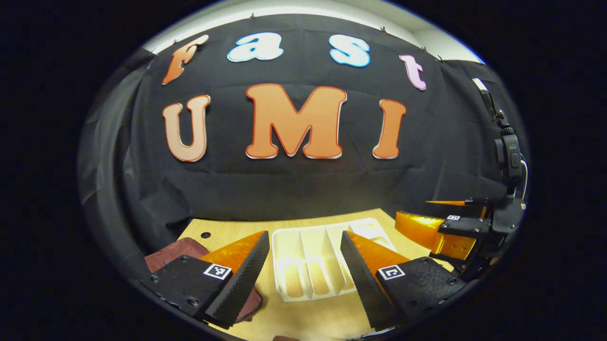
Point to a wooden table. Don't guess: give 'unknown' if it isn't shown. Answer: [228, 232]
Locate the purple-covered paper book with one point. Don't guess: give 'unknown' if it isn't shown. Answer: unknown
Which of the two, the spot at [262, 95] or the spot at [378, 158], is further from the camera? Answer: The spot at [378, 158]
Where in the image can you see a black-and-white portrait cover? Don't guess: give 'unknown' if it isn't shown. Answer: unknown
Quick check: how far is the spot at [272, 208] from the spot at [294, 217]? Spell it out. Answer: One hundred thirty-four millimetres
